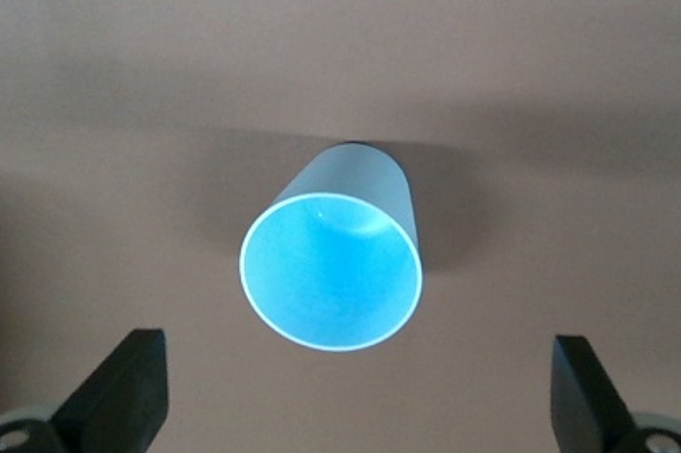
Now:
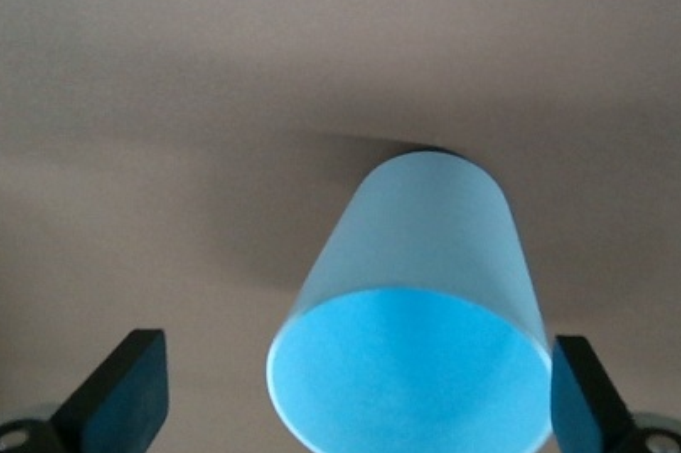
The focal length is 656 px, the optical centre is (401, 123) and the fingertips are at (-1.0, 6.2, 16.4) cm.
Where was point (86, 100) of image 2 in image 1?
[117, 114]
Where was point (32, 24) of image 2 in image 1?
[85, 61]
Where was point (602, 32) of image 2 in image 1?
[457, 60]
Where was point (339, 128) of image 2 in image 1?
[290, 129]
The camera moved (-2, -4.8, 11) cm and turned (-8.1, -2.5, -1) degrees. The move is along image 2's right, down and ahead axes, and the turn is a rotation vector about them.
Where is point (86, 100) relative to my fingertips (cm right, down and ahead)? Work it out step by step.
In image 1: (117, 114)
Lens distortion: small
Without the rotation = (117, 114) rotated by (8.1, 2.5, 1) degrees = (148, 17)
Parallax in y = 17 - 100 = -83 px
Pixels from centre = 17 - 123 = -106 px
Depth = (focal length * move down - pixels from centre * move ahead) / parallax = (656 * (-4.8) - (-106) * 11) / (-83) = (-3148.8 - (-1166)) / (-83) = -1982.8 / (-83) = 23.9 cm
Right of the camera = (x - centre x) * depth / focal length = (86 - 401) * 23.9 / 656 = -11.5 cm
Down from the camera = (y - centre y) * depth / focal length = (100 - 123) * 23.9 / 656 = -0.8 cm
Offset = (right, down, depth) - fingertips = (-11.5, -0.8, 23.9) - (-1.0, 6.2, 16.4) = (-10.5, -7.0, 7.5) cm
If I closed now, would that point be between the fingertips? no
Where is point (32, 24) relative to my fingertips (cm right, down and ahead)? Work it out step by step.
In image 1: (85, 61)
Lens distortion: small
Without the rotation = (85, 61) rotated by (8.1, 2.5, 1) degrees = (114, -38)
Parallax in x = 114 - 32 = 82 px
Pixels from centre = 114 - 401 = -287 px
Depth = (focal length * move right - pixels from centre * move ahead) / parallax = (656 * (-2) - (-287) * 11) / 82 = (-1312 - (-3157)) / 82 = 1845 / 82 = 22.5 cm
Right of the camera = (x - centre x) * depth / focal length = (32 - 401) * 22.5 / 656 = -12.7 cm
Down from the camera = (y - centre y) * depth / focal length = (24 - 123) * 22.5 / 656 = -3.4 cm
Offset = (right, down, depth) - fingertips = (-12.7, -3.4, 22.5) - (-1.0, 6.2, 16.4) = (-11.7, -9.6, 6.1) cm
If I closed now, would that point be between the fingertips? no
